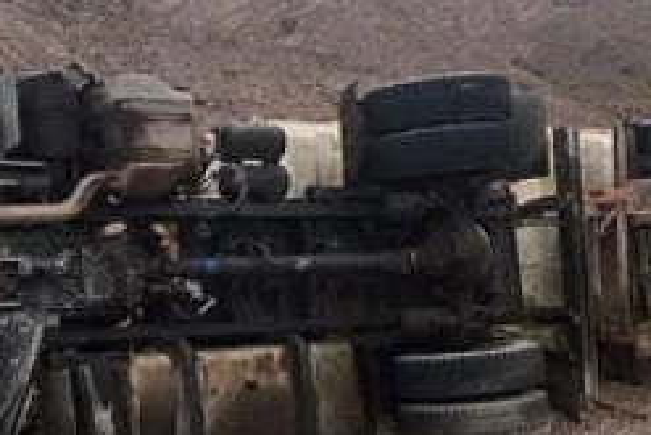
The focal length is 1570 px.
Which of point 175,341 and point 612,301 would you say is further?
point 612,301

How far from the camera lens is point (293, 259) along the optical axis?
7844 mm

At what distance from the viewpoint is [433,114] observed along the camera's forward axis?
7973 mm

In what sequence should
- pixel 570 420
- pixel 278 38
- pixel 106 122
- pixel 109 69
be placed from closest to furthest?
pixel 106 122 < pixel 570 420 < pixel 109 69 < pixel 278 38

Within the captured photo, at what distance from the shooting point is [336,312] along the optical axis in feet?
27.2

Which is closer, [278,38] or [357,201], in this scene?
[357,201]

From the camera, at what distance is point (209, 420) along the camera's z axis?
7194 millimetres

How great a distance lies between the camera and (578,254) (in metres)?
9.30

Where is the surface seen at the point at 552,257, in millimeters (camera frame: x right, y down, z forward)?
(1373, 239, 9471)

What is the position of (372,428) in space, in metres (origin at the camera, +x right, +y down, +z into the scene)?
(0.24, 1.07, 8.00)

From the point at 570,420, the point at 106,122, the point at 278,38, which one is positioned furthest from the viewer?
the point at 278,38

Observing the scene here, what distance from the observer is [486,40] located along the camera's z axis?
141 ft

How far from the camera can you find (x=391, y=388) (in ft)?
27.5

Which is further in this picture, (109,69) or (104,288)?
(109,69)

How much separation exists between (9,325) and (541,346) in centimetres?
370

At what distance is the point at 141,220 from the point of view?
24.3ft

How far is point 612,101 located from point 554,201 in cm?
3171

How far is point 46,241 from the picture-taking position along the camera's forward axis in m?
7.16

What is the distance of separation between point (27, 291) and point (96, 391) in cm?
57

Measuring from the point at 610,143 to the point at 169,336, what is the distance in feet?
13.3

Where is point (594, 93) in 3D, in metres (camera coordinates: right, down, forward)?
(7.00, -3.23, 40.67)

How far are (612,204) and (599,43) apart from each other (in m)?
36.2

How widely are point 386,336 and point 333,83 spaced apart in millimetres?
19593
